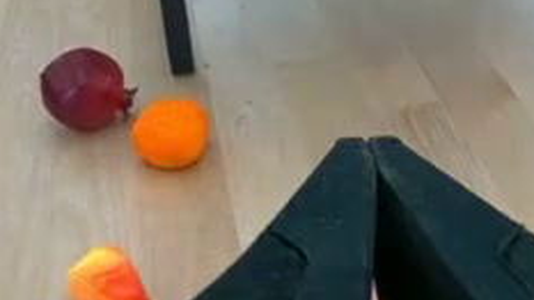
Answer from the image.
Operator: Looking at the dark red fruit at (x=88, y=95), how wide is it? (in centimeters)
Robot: 5.0 centimeters
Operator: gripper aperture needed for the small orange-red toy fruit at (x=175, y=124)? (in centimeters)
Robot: 4.1 centimeters
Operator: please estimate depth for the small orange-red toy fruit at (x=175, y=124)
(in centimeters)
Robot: 40.5 centimeters
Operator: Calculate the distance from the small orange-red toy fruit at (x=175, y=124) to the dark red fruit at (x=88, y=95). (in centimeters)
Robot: 5.8 centimeters
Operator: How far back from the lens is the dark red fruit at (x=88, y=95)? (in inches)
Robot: 16.7 inches
